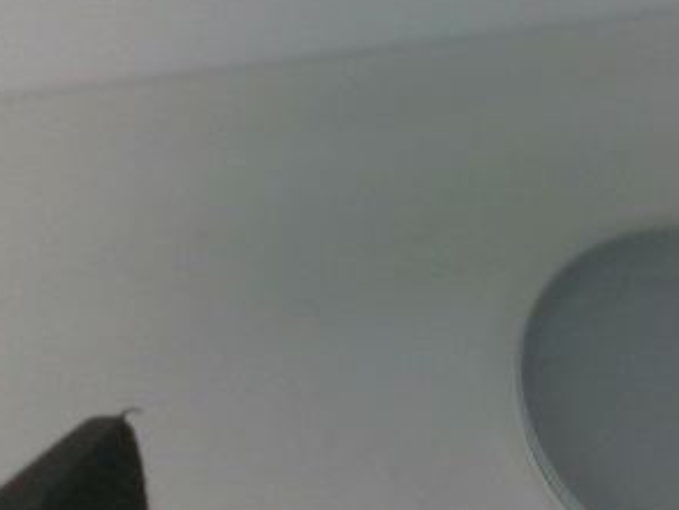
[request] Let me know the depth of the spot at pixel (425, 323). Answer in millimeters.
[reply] Roughly 505 mm
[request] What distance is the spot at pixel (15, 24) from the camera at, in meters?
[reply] Roughly 0.548 m
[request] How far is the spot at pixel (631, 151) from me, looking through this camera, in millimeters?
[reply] Roughly 581 mm
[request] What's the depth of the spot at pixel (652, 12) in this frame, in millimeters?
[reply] Roughly 655 mm
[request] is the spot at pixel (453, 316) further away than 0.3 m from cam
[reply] Yes
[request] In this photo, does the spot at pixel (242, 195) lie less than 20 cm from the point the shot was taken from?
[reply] No
